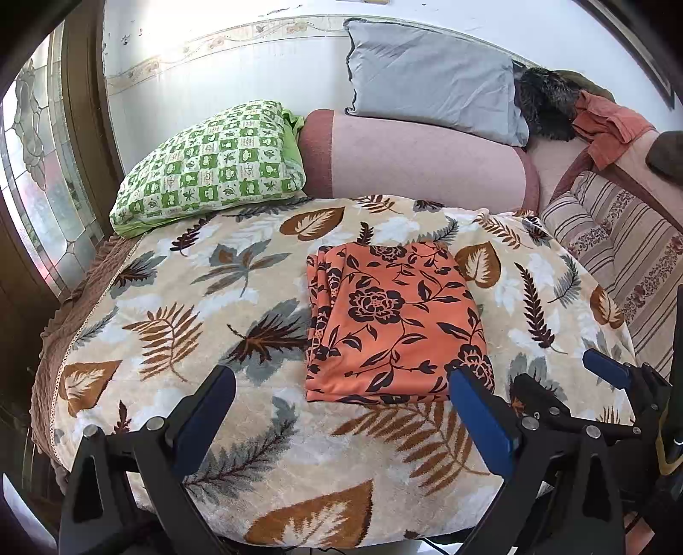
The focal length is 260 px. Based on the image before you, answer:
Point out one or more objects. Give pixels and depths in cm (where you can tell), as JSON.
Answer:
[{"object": "grey pillow", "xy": [431, 85], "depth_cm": 58.5}, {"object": "green checked pillow", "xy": [213, 166], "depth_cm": 50.7}, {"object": "pink bolster", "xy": [423, 166], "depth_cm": 64.9}, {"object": "leaf-patterned blanket", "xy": [213, 299], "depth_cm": 40.0}, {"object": "striped cushion", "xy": [606, 239]}]

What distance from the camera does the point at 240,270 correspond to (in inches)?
17.86

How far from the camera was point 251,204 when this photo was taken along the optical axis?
0.603 m

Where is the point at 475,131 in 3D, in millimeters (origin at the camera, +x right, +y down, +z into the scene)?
(439, -528, 654)

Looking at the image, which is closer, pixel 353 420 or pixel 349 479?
pixel 349 479

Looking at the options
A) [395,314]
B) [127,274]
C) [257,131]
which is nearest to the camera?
[395,314]

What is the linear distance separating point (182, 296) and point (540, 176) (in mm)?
1140

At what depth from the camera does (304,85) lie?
27.27 inches

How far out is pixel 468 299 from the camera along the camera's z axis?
1.165 ft

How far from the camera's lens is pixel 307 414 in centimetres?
28.3

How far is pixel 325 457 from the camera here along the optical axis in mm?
249

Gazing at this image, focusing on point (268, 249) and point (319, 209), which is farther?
point (319, 209)

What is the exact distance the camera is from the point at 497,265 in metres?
0.497

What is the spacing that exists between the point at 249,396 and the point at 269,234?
0.351 m

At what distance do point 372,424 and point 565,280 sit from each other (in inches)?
23.26

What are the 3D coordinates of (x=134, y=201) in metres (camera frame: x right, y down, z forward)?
(-0.492, -0.221, 0.456)

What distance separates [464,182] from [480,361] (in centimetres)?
59.0

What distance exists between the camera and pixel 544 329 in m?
0.379
